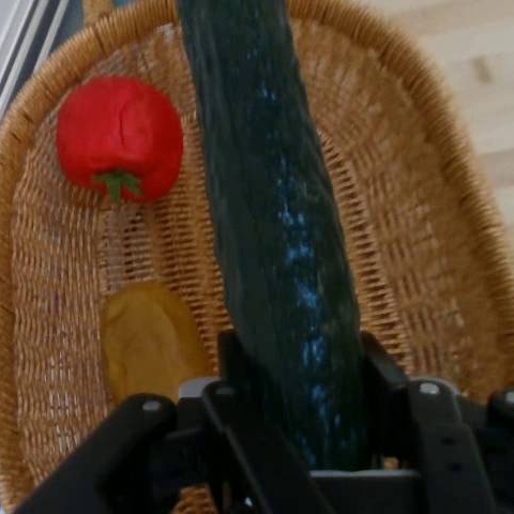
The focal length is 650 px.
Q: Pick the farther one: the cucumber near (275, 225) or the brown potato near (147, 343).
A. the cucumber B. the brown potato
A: B
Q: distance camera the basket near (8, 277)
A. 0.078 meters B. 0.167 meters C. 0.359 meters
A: C
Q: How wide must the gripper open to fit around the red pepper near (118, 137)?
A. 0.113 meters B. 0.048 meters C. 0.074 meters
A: C
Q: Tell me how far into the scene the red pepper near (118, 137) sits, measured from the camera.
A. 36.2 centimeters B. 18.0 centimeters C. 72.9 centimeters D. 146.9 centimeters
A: A
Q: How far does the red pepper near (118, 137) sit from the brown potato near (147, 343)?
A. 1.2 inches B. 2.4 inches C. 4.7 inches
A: C
